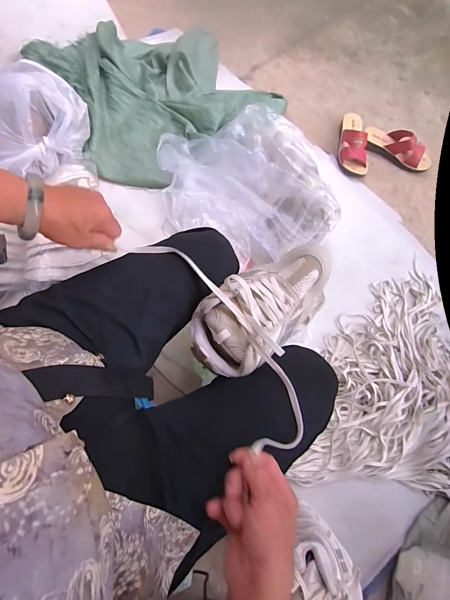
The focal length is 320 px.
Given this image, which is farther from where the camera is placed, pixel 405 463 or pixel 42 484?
pixel 405 463

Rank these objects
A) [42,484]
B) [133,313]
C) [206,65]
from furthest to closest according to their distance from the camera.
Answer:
[206,65] → [133,313] → [42,484]

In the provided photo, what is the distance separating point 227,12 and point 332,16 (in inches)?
16.53

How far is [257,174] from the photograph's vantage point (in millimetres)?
812

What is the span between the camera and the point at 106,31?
1046 millimetres

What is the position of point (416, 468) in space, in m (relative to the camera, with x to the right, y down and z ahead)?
(0.437, 0.385, 0.720)

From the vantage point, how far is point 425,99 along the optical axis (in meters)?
1.154

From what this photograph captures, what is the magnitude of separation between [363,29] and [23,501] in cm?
167.5

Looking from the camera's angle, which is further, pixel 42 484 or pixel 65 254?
pixel 65 254

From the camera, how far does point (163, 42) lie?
1.098m

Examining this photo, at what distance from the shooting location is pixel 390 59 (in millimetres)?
1192

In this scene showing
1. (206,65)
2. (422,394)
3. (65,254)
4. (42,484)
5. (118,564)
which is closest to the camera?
(42,484)

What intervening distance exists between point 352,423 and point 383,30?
1.464m

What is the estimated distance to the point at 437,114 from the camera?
111.8 centimetres

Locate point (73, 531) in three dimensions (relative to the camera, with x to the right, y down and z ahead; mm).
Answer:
(-89, 137, 186)

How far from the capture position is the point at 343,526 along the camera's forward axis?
735 mm

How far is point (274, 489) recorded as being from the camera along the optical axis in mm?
286

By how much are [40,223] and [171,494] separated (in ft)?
0.969

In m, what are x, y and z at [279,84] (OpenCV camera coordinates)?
(0.188, -0.748, 1.098)

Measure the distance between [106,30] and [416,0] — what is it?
4.162 ft

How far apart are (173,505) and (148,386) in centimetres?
15.6

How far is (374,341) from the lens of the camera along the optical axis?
81.3cm
